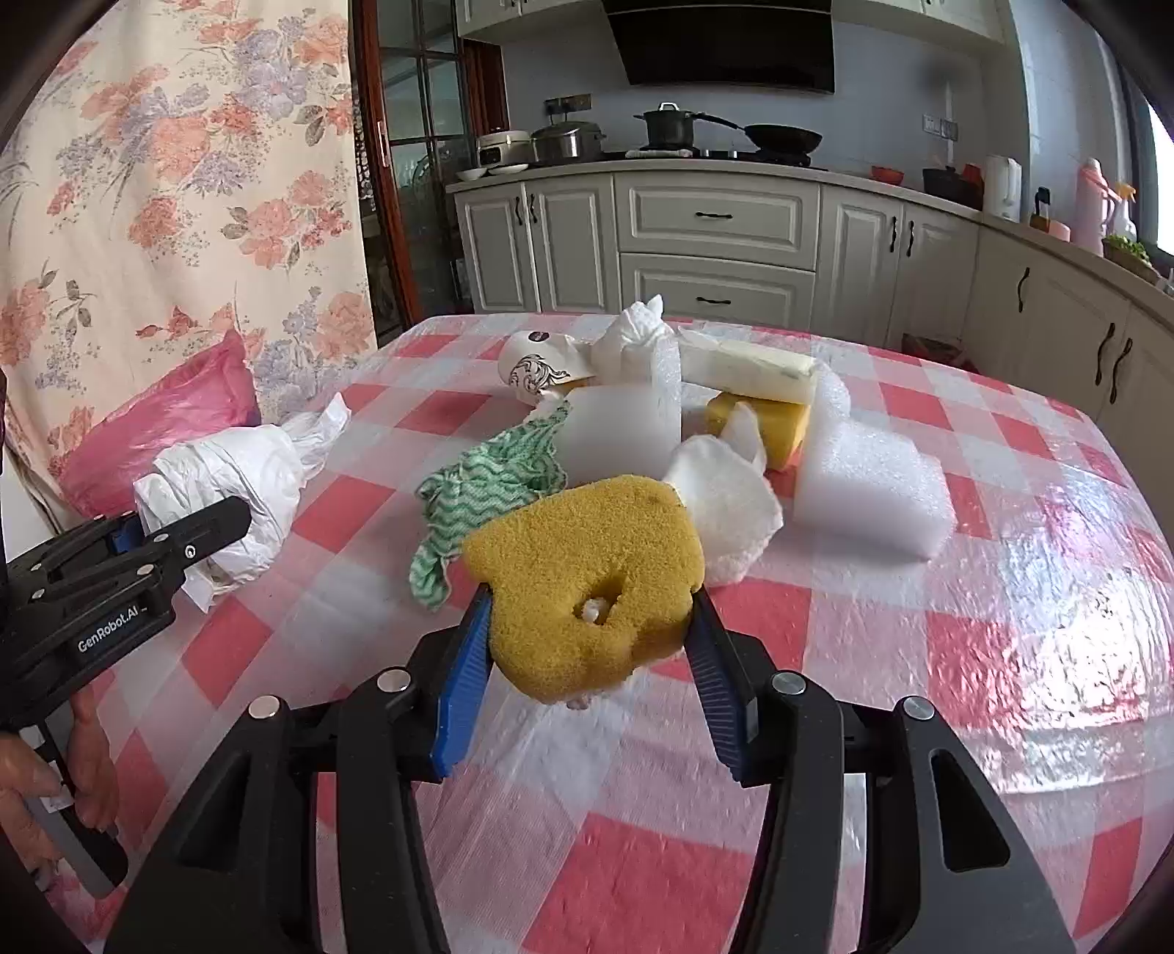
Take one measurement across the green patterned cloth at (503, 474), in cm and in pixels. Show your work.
True size ≈ 10.2 cm
Opposite edges: (411, 563), (569, 412)
Size in pixels = √((569 - 411)² + (563 - 412)²) = 219 px
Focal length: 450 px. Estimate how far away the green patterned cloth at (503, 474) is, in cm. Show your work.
Distance = focal length × true size / size in pixels = 450 × 10.2 / 219 = 21.0 cm
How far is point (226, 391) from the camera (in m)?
0.29
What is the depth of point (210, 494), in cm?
14.4
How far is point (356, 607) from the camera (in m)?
0.19
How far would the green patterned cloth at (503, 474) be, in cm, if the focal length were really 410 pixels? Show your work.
Distance = focal length × true size / size in pixels = 410 × 10.2 / 219 = 19.1 cm
